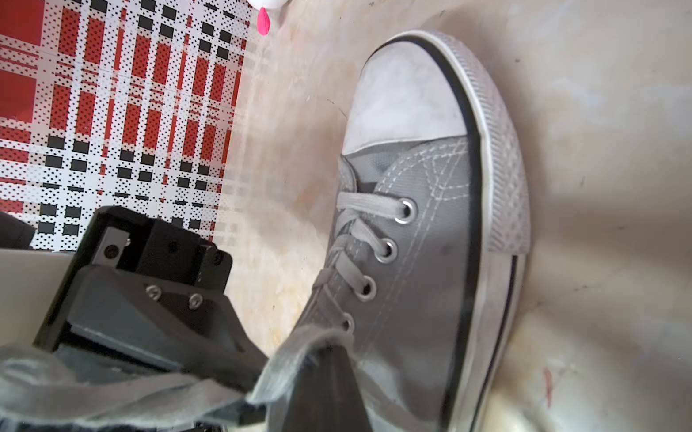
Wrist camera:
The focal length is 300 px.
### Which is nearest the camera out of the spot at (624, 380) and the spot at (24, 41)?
The spot at (624, 380).

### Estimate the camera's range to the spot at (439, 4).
163 millimetres.

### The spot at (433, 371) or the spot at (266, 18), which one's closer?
The spot at (433, 371).

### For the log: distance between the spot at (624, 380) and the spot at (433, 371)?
52 millimetres.

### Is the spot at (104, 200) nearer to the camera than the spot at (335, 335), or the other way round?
The spot at (335, 335).

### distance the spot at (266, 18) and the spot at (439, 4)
266 millimetres.

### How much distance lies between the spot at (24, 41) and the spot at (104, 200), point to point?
256 millimetres.

